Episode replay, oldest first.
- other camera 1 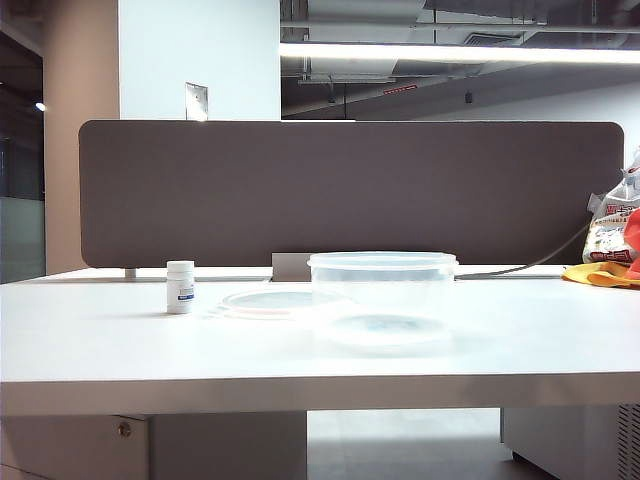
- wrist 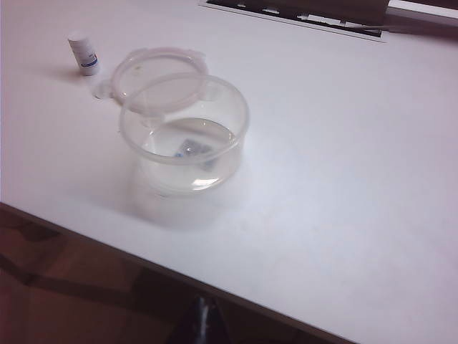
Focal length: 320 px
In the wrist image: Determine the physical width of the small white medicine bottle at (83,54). About 33 mm across.
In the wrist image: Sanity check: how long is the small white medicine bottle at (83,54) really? My estimate is 66 mm.
